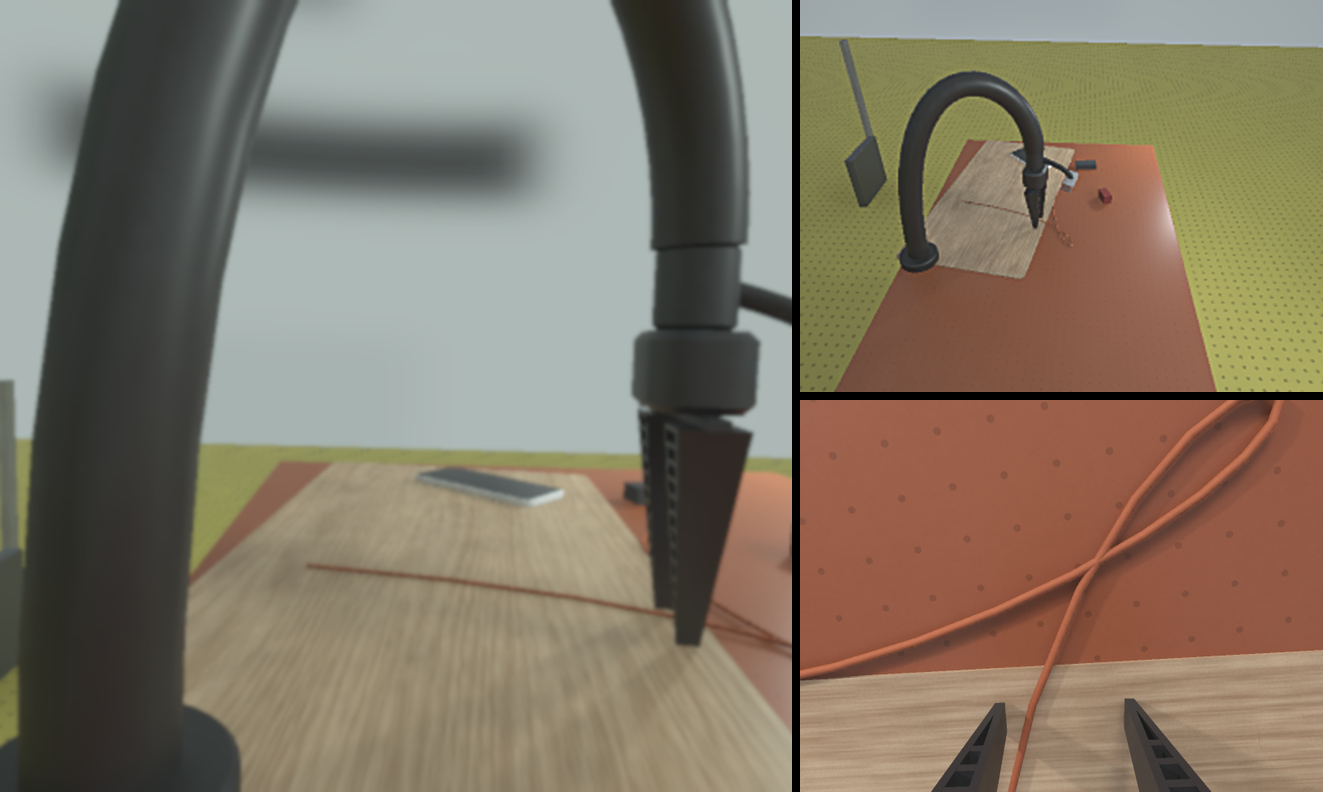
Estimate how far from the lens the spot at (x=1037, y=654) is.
14.2 cm or so.
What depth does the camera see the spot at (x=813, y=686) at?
Estimated at 14.4 cm.
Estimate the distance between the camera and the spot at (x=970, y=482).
I'd estimate 12.7 cm.
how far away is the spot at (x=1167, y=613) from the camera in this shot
Depth: 13.8 cm.
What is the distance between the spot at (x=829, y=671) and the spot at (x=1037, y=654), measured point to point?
I get 7.4 cm.
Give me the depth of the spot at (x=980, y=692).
Roughly 14.4 cm.
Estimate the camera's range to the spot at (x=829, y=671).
13.9 cm.
